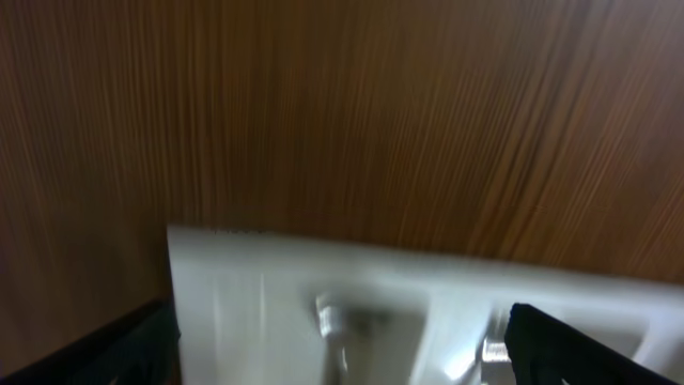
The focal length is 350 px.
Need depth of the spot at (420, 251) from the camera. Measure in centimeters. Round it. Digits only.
20

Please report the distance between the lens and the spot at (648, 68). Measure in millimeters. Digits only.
159

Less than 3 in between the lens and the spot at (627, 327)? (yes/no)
no

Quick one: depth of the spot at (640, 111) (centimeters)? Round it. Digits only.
17

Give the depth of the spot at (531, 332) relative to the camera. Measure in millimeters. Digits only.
83

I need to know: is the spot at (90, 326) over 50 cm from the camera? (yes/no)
no

